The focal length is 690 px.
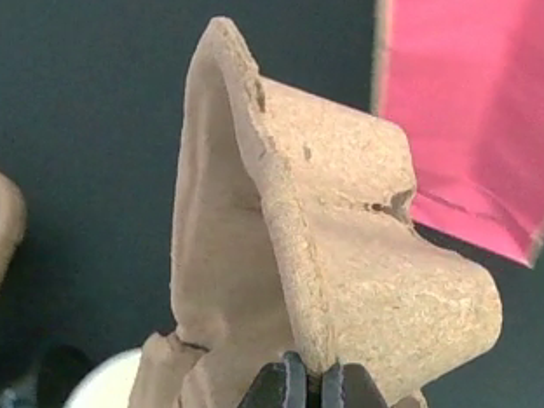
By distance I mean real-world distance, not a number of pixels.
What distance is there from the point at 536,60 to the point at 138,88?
33.7 centimetres

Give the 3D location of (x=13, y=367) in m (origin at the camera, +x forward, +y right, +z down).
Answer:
(0.459, -0.168, 0.105)

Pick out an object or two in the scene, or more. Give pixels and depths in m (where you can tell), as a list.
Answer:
- pulp tray [326, 244]
- pink bag [536, 53]: 0.255 m

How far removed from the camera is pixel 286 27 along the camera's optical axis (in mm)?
520

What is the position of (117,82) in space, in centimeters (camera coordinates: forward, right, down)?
(52.9, -11.8, -9.4)

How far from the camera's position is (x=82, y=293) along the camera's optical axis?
0.470m

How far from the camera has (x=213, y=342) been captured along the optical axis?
0.150 meters

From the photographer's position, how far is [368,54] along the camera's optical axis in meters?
0.499

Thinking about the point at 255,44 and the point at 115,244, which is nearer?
the point at 115,244

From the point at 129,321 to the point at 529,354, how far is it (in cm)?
25.2

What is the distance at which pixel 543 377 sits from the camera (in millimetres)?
400

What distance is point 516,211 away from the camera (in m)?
0.373

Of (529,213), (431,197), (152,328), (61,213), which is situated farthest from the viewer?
(61,213)

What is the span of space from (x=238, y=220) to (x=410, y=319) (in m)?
0.047

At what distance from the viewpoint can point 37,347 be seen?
461 mm

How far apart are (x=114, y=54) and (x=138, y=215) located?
0.141 m

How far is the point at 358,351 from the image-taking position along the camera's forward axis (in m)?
0.105

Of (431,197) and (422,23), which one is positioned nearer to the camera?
(422,23)
